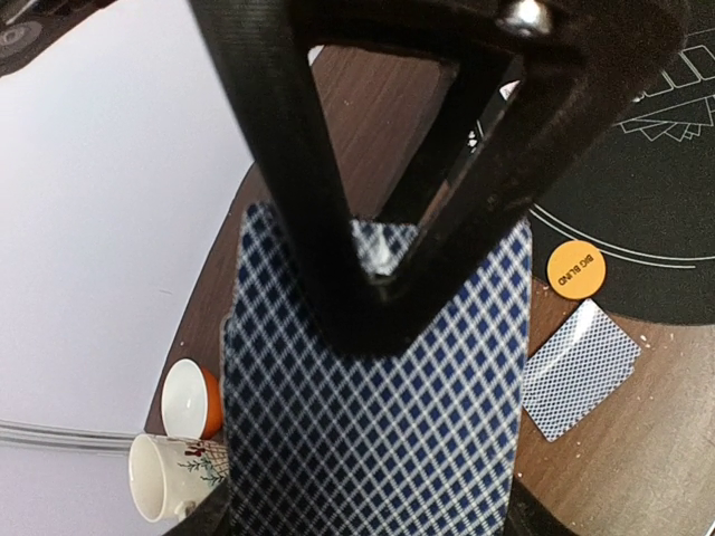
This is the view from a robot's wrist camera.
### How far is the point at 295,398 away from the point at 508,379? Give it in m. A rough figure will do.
0.04

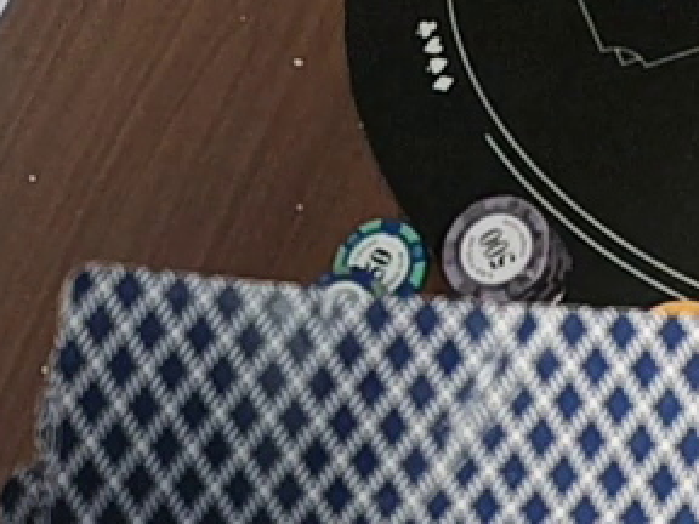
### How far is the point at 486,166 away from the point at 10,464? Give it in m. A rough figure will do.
0.28

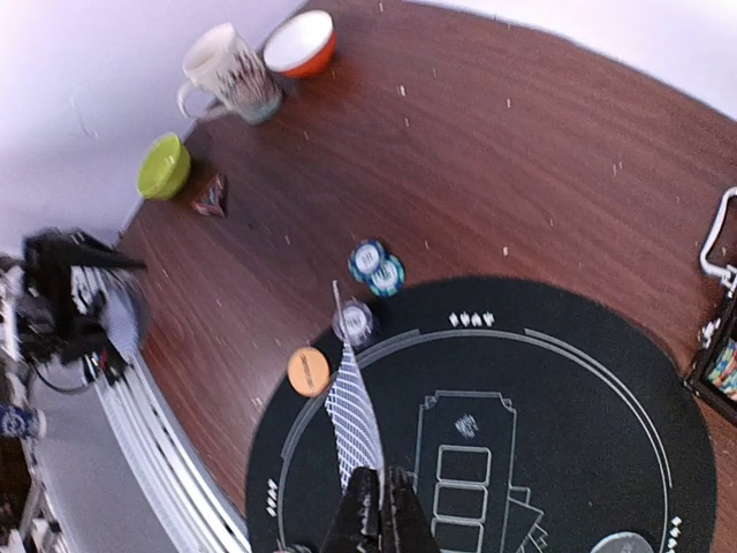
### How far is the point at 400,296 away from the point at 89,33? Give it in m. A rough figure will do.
0.65

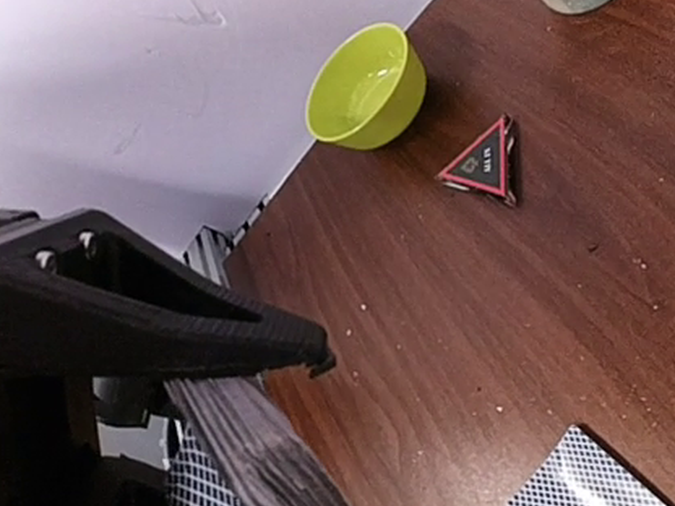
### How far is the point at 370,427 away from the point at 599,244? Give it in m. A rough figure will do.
0.19

